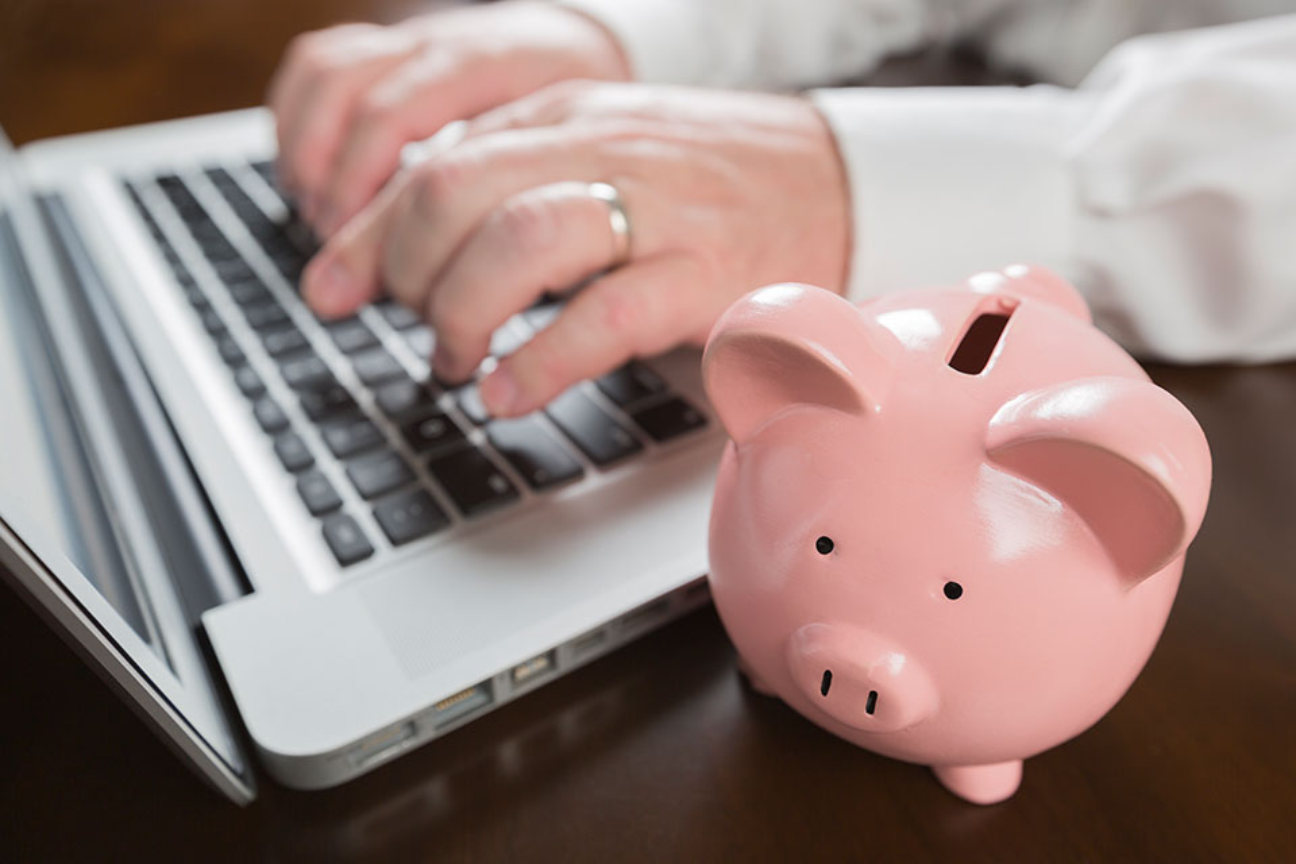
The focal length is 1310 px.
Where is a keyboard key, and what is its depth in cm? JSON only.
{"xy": [533, 452], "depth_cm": 37.5}
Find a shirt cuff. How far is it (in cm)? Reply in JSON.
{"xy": [955, 181], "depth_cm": 43.7}
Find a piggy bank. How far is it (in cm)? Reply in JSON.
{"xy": [945, 515], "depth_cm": 25.7}
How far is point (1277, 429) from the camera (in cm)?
39.5
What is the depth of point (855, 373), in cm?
25.9
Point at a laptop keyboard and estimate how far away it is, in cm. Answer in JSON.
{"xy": [381, 385], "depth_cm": 41.4}
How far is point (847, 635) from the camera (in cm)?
26.5
